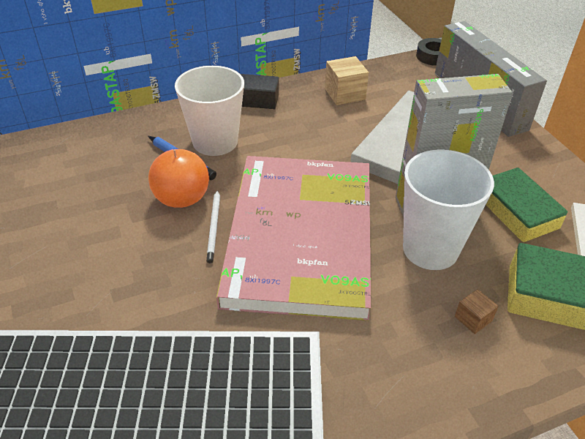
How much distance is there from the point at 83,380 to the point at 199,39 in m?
0.78

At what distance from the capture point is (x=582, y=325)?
23.98 inches

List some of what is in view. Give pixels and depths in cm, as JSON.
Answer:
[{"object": "sponge", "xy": [524, 205], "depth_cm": 70.2}, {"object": "cube", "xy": [476, 311], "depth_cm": 59.6}, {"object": "pen", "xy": [213, 228], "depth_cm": 70.0}, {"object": "book", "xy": [300, 240], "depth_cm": 66.9}]

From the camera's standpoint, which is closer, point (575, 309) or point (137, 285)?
point (575, 309)

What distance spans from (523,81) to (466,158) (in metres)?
0.23

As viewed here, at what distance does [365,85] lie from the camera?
889 mm

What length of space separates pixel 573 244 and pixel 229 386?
16.87 inches

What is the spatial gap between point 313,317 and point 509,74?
0.44m

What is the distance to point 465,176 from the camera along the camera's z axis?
651mm

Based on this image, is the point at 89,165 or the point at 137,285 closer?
the point at 137,285

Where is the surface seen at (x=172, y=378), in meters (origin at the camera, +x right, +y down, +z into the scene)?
(-0.110, 0.145, 0.550)

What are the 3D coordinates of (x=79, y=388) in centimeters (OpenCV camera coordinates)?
(-19.2, 15.3, 54.5)

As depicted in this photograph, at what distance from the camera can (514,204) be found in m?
0.70

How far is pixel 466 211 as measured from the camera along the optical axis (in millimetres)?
591

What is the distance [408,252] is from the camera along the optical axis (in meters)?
0.67

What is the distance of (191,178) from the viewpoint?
2.281 feet

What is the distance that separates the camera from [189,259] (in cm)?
67.6

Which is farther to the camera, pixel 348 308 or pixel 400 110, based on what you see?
pixel 400 110
